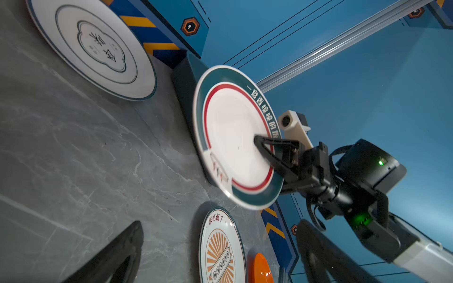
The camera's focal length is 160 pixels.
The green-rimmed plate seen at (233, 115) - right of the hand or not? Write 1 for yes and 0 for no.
1
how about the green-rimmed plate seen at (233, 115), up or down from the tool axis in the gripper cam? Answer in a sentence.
It's up.
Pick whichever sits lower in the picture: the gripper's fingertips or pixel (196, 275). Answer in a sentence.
Pixel (196, 275) is lower in the picture.
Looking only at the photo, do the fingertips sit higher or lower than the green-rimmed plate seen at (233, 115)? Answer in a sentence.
The fingertips are lower in the photo.
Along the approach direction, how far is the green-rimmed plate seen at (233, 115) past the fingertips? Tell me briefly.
About 145 mm.
